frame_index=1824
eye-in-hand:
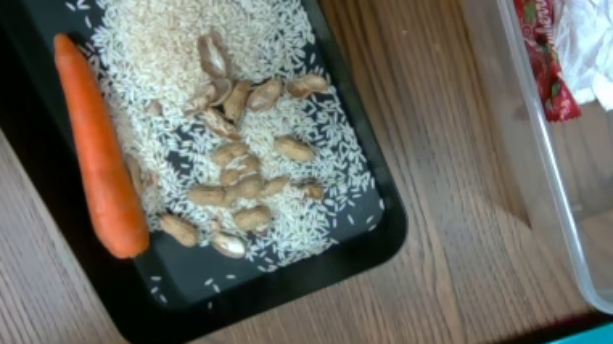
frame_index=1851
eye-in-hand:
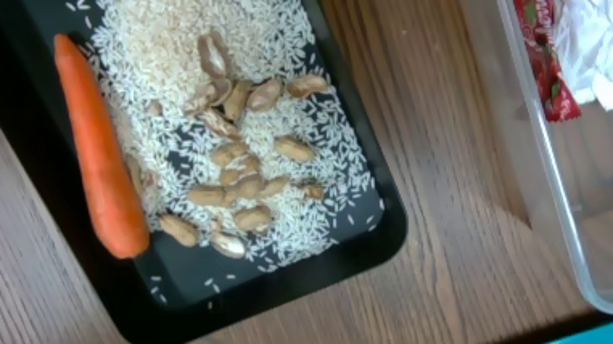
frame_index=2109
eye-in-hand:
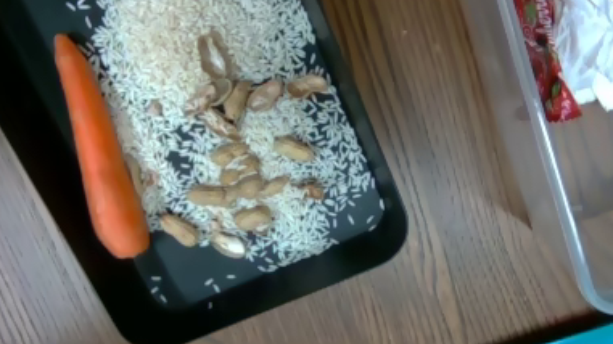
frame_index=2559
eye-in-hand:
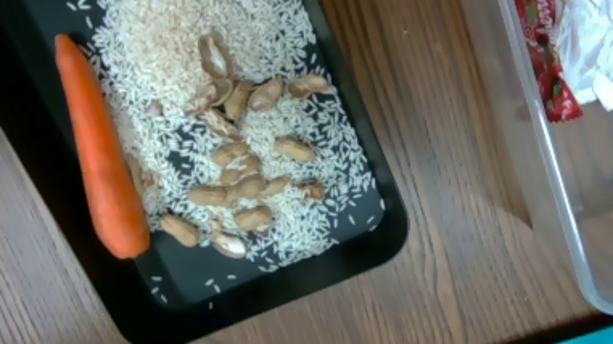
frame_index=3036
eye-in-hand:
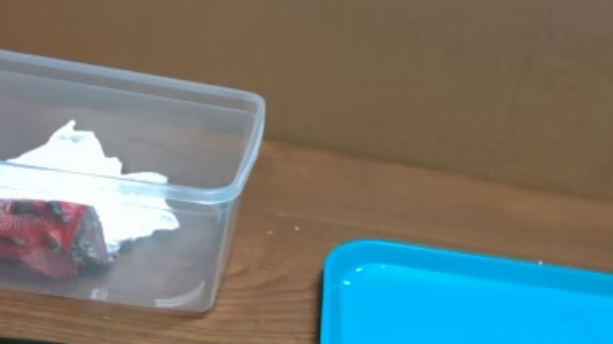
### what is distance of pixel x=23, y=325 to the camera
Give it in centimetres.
I'd estimate 31.7cm.

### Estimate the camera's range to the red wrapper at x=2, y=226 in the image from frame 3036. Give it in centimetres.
The camera is 31.4cm from the red wrapper at x=2, y=226 in the image from frame 3036.

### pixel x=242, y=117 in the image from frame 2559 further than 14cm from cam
yep

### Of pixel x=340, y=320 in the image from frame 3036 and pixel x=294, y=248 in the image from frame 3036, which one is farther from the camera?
Pixel x=294, y=248 in the image from frame 3036 is further.

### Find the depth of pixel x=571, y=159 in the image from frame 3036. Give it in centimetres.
The depth is 60.4cm.

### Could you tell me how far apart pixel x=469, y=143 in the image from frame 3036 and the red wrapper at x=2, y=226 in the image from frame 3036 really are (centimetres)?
Around 47.3cm.

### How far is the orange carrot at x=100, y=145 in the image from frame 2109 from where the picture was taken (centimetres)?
Its depth is about 31.4cm.

